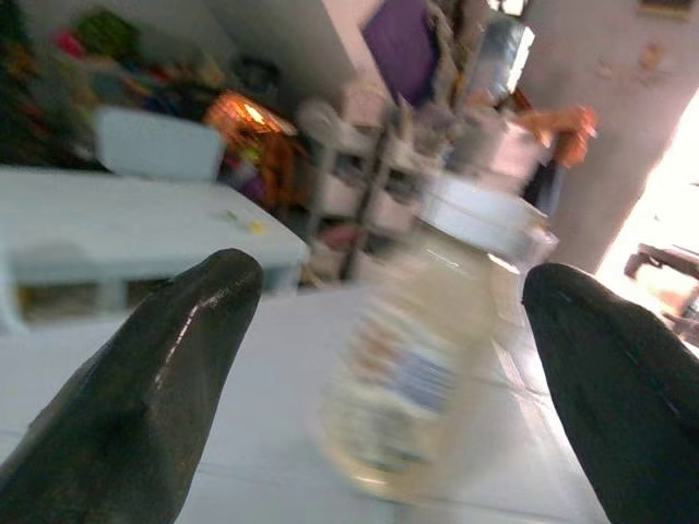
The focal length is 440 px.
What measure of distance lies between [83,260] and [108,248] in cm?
5.6

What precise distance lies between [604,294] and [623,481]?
3.1cm

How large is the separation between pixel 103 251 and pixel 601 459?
98.2cm

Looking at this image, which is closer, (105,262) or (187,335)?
(187,335)

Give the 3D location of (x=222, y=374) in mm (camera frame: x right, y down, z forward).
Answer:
(-25, 22, 85)

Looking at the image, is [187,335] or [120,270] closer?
[187,335]

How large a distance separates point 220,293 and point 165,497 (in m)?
0.033

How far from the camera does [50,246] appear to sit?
0.870m

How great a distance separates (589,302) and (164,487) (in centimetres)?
7.6

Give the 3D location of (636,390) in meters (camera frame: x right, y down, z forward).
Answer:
(0.043, 0.020, 0.066)

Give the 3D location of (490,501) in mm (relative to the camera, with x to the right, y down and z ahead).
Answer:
(70, 121, 220)

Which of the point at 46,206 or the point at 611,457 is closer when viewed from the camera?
the point at 611,457

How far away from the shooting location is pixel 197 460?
76 mm

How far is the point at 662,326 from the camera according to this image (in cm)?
7.1

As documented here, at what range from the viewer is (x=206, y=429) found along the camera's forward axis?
0.078 metres

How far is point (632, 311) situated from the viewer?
0.074m

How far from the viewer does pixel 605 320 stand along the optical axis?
7.4 centimetres

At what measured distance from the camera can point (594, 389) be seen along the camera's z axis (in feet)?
0.247

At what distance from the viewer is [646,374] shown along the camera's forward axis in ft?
0.211

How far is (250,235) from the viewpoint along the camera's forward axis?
1.130 metres
